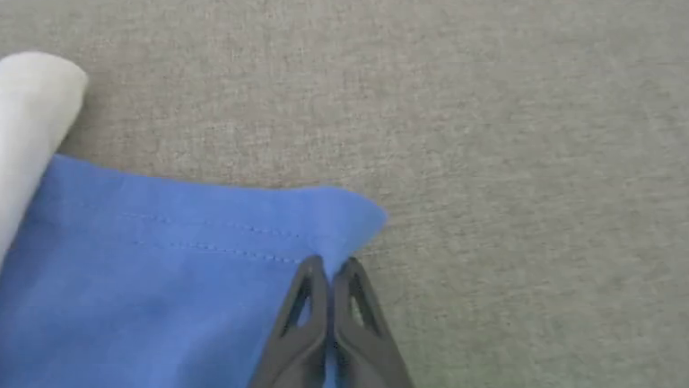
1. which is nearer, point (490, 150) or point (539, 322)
Point (539, 322)
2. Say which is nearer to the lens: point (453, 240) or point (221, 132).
Point (453, 240)
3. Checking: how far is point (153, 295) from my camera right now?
12.0 cm
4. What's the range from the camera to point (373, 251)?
12.2 cm
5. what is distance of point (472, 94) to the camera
15.3 cm
